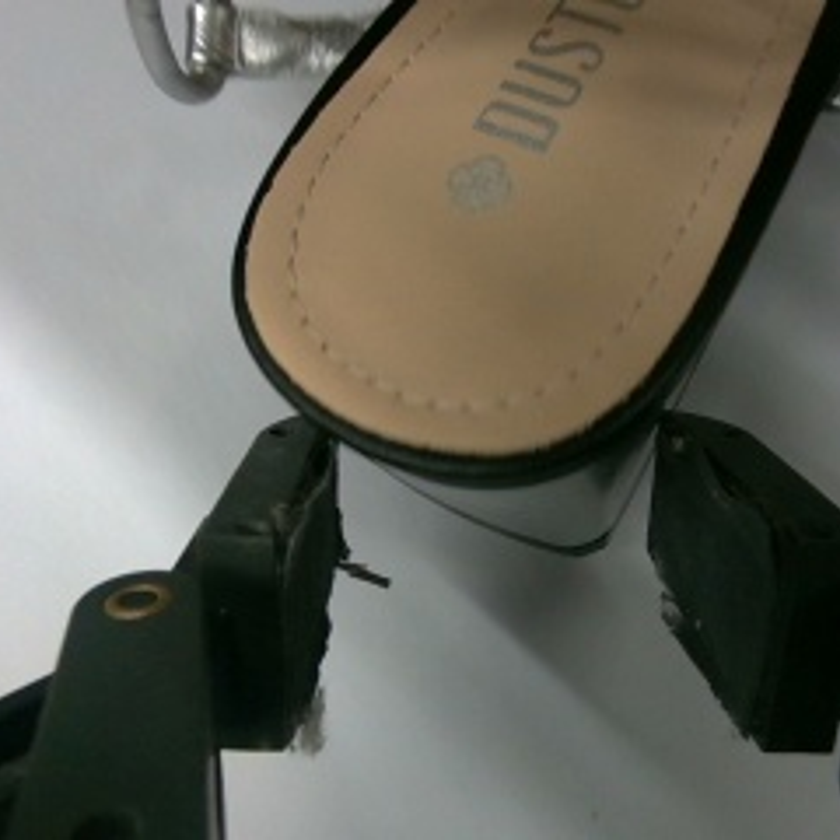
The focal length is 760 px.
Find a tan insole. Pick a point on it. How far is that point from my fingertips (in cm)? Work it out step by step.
Where the fingertips would meet: pixel (489, 463), depth ≈ 11.2 cm
Tan insole: pixel (498, 208), depth ≈ 10.4 cm
Forward = object depth − fingertip depth = 10.4 − 11.2 = -0.8 cm
Right of the fingertips ≈ 0.1 cm
Down from the fingertips ≈ -3.5 cm
Straight-line distance = √(forward² + right² + down²) = √((-0.8)² + 0.1² + (-3.5)²) = 3.6 cm
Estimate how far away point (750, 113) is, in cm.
10.4
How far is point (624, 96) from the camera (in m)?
0.108
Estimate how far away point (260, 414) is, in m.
0.150
